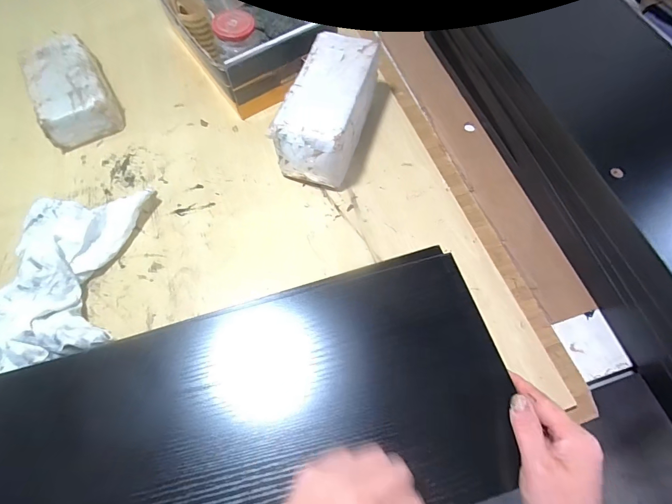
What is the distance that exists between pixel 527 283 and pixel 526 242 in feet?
0.22

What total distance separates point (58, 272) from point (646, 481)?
1.59 m

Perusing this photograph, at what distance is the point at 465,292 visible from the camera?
36.8cm

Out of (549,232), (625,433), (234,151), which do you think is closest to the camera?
(549,232)

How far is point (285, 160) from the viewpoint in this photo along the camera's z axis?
51.4 centimetres

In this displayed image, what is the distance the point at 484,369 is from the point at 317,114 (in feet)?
1.21

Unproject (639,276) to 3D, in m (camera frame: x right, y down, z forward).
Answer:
(0.325, 0.027, 0.384)

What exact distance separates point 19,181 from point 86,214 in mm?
153

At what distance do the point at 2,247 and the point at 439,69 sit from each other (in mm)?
793

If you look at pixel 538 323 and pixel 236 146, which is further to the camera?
pixel 236 146

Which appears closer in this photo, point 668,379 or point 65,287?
point 668,379

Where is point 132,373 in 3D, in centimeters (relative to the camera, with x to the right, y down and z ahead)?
(-36.6, 21.8, 64.5)

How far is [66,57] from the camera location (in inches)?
23.52

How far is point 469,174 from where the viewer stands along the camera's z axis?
574mm

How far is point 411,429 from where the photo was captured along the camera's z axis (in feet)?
1.13

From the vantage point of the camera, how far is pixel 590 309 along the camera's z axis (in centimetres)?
47.6

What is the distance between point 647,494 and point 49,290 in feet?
5.25

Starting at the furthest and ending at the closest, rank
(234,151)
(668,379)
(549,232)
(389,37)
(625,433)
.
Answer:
1. (625,433)
2. (389,37)
3. (234,151)
4. (549,232)
5. (668,379)

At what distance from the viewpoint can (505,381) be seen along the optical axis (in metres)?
0.33

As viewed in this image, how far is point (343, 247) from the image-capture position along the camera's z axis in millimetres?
507

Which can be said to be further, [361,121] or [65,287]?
[361,121]

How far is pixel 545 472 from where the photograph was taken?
0.871 ft

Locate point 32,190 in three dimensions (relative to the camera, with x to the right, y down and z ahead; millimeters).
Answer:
(-476, -97, 562)
